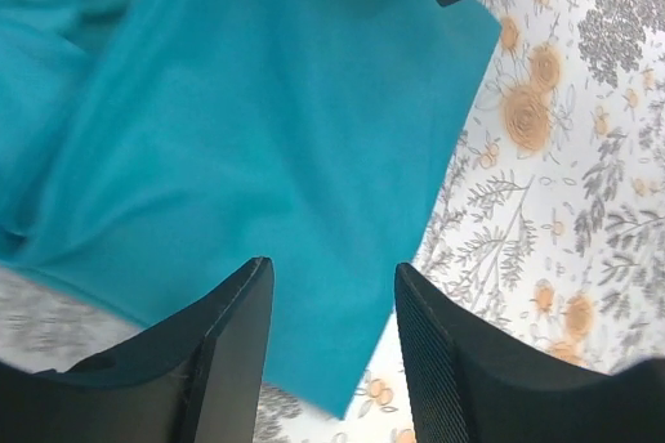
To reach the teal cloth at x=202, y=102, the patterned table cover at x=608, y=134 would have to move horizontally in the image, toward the left.
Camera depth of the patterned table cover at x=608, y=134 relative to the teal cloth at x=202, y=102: farther.
